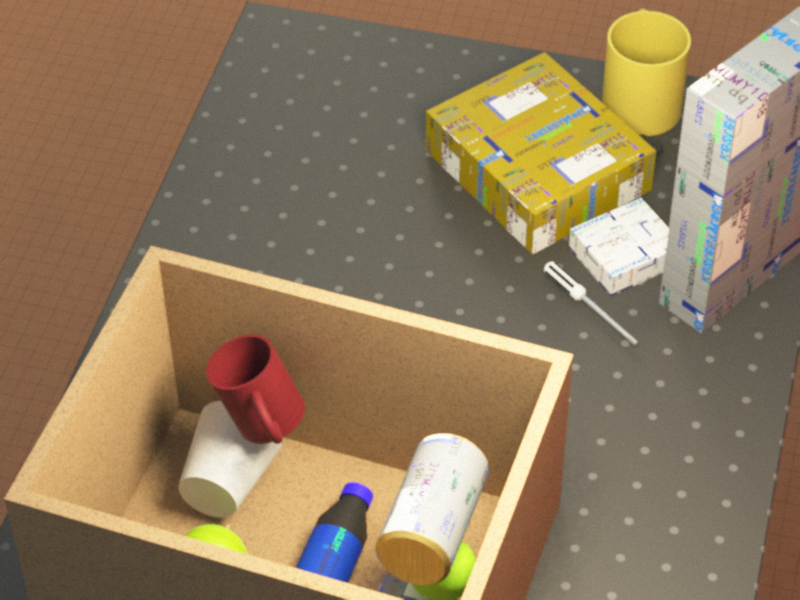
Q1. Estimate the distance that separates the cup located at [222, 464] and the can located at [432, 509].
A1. 0.27 meters

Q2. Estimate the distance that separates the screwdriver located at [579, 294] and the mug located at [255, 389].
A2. 0.43 meters

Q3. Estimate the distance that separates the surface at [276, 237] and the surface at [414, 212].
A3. 0.15 meters

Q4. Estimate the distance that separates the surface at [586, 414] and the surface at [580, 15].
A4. 1.45 meters

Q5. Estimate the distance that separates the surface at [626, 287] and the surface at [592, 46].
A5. 1.24 meters

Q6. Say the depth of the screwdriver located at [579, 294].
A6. 2.14 meters

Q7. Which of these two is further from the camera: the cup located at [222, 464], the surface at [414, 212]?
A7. The surface at [414, 212]

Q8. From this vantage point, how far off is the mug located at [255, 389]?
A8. 1.87 meters

